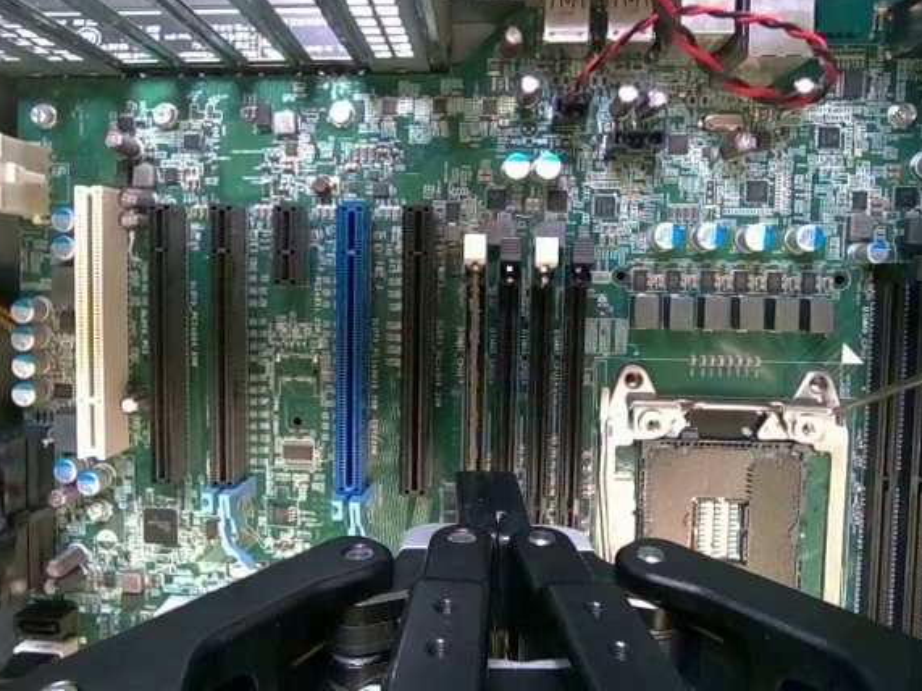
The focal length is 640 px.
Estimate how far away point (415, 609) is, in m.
0.085
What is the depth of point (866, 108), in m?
0.192
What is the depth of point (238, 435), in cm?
20.8
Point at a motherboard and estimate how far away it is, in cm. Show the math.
Pixel: (318, 294)
Edge pixels: (14, 334), (872, 296)
Apparent size = √((872 - 14)² + (334 - 296)²) = 859 px
Real size ≈ 27.3 cm
Depth = focal length · real size / apparent size = 640 · 27.3 / 859 = 20.3 cm
